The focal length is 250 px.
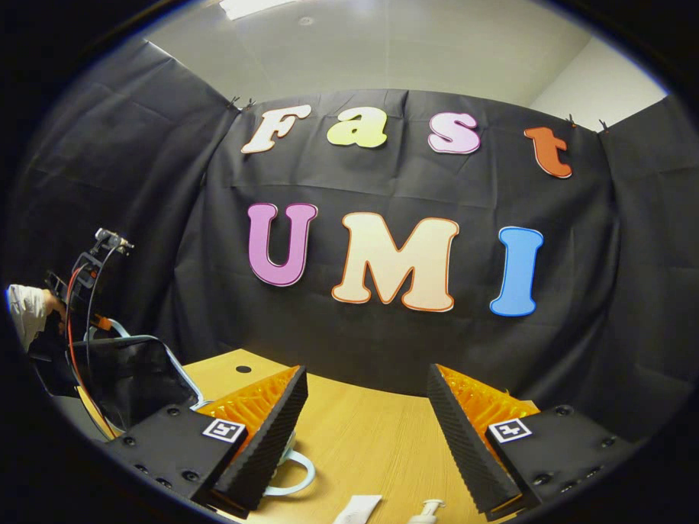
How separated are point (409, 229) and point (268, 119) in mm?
1031

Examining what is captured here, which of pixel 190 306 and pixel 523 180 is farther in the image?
pixel 190 306

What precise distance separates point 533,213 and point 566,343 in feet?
1.855

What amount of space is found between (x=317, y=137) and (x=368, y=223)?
56.0cm

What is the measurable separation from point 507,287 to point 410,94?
1.120 meters

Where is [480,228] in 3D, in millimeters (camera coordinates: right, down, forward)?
(440, -132, 740)

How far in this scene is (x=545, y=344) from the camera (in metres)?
0.601

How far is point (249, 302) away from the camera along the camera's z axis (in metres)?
0.941

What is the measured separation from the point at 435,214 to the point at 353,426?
2.638 ft

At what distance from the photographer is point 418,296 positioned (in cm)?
75.5

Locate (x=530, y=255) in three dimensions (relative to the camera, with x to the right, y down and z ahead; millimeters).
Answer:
(608, -27, 664)

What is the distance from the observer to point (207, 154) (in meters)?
1.027

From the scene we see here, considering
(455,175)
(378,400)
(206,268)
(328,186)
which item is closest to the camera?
(378,400)

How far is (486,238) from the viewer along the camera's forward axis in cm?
72.7

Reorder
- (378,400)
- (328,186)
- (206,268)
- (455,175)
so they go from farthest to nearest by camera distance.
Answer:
1. (206,268)
2. (328,186)
3. (455,175)
4. (378,400)

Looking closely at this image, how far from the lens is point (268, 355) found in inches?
36.28

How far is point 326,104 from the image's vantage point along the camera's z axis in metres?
1.031

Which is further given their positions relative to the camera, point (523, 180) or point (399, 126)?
point (399, 126)

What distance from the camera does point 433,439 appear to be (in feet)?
1.516

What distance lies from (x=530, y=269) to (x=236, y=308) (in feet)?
3.776

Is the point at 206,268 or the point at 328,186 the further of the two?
the point at 206,268

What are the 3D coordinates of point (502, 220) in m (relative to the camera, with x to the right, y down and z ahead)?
(0.525, -0.166, 0.719)

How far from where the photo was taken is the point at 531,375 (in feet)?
1.979
